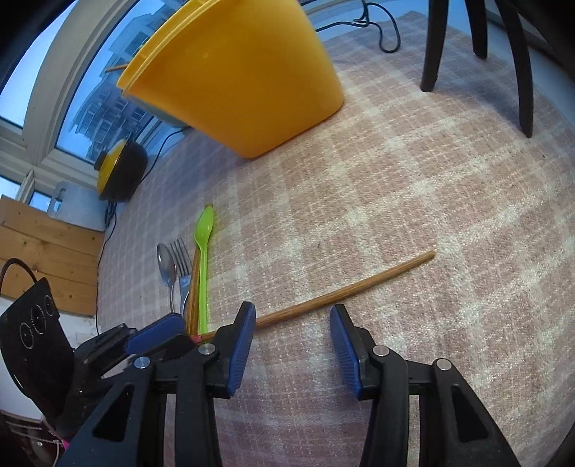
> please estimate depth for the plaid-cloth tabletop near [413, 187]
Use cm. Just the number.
11.7
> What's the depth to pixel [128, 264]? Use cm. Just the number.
31.2
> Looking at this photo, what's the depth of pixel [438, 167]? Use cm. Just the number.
11.0
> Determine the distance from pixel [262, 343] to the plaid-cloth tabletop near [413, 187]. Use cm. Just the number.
14.4
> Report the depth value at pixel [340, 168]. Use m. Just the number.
0.146
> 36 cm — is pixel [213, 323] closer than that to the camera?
yes
